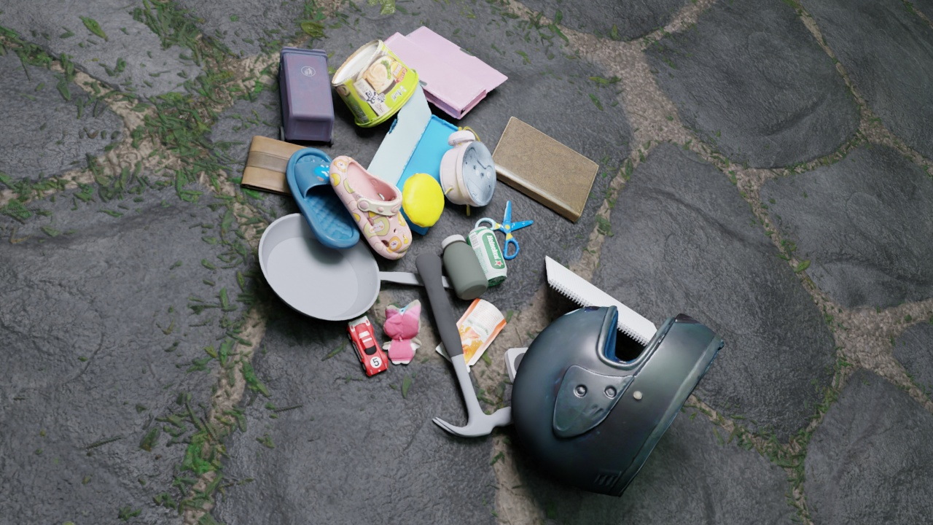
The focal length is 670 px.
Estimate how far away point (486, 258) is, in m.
1.167
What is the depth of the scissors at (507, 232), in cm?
126.0
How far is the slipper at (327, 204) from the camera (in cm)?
109.8
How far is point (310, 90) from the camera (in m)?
1.150
